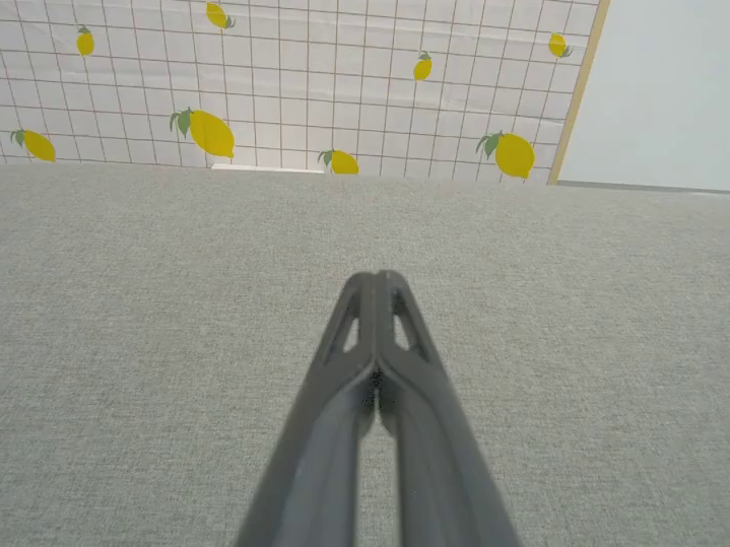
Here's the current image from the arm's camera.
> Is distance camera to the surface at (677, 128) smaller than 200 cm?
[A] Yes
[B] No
[A]
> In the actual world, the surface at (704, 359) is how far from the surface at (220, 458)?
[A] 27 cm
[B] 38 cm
[A]
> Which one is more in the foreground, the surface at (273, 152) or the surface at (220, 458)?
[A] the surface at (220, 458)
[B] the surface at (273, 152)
[A]
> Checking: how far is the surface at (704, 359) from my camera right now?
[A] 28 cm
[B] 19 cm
[A]
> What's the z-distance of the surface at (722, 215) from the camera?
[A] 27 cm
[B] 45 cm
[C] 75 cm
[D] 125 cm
[B]
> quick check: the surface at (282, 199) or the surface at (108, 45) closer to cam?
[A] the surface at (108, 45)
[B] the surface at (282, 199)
[B]
